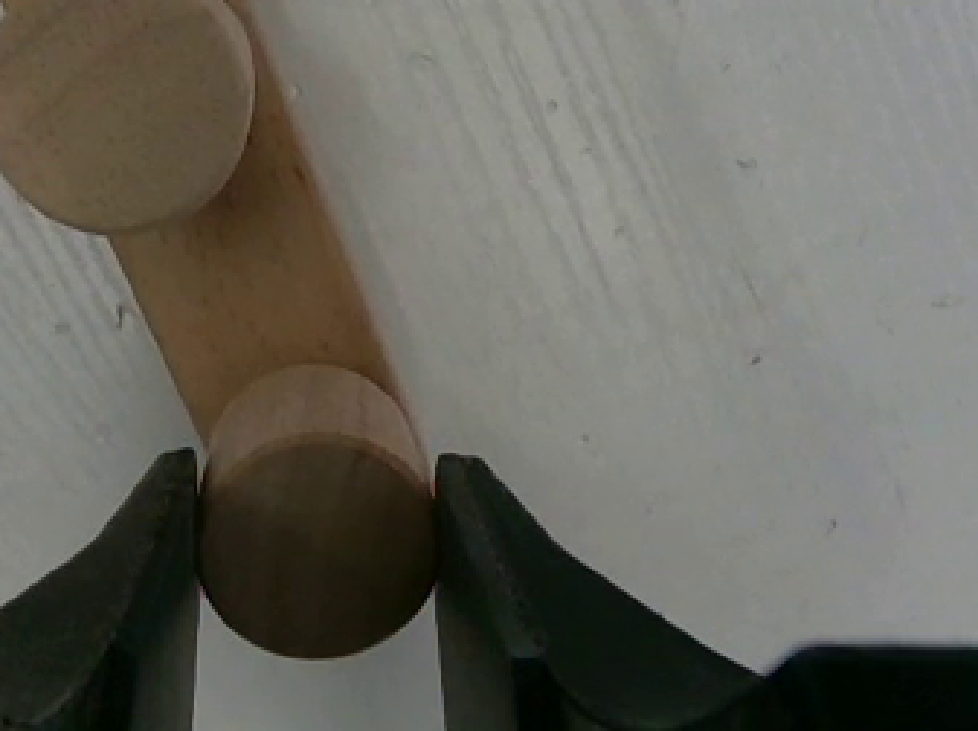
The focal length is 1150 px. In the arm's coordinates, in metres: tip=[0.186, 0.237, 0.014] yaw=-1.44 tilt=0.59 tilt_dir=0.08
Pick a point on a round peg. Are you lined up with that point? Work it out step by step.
Round peg: at (317, 540)
Going straight down, the gripper lands at: (328, 450)
Offset right in the picture: about -0.001 m
Offset up in the picture: about -0.003 m
Picture right, in the arm's axes = (cos(yaw), sin(yaw)) = (cos(-1.44), sin(-1.44)) = (0.130, -0.991)
Picture up, in the arm's axes = (-sin(yaw), cos(yaw)) = (0.991, 0.130)
Move = offset right * picture right + offset up * picture up = -0.001 * (0.130, -0.991) + (-0.003) * (0.991, 0.130) = (-0.003, 0.001) m
Goal = tip + move = (0.186, 0.237) + (-0.003, 0.001) = (0.183, 0.238) m
Length of the move = sqrt((-0.003)^2 + 0.001^2) = 0.003 m
Lined up (within 0.02 m)? 0.003 < 0.02, so yes
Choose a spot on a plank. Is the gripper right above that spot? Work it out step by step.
Plank: at (262, 282)
Going straight down, the gripper lands at: (328, 450)
Offset right in the picture: about -0.009 m
Offset up in the picture: about 0.018 m
Picture right, in the arm's axes = (cos(yaw), sin(yaw)) = (cos(-1.44), sin(-1.44)) = (0.130, -0.991)
Picture up, in the arm's axes = (-sin(yaw), cos(yaw)) = (0.991, 0.130)
Move = offset right * picture right + offset up * picture up = -0.009 * (0.130, -0.991) + 0.018 * (0.991, 0.130) = (0.017, 0.011) m
Goal = tip + move = (0.186, 0.237) + (0.017, 0.011) = (0.203, 0.248) m
Length of the move = sqrt(0.017^2 + 0.011^2) = 0.02025 m
Lined up (within 0.02 m)? 0.02025 >= 0.02, so no
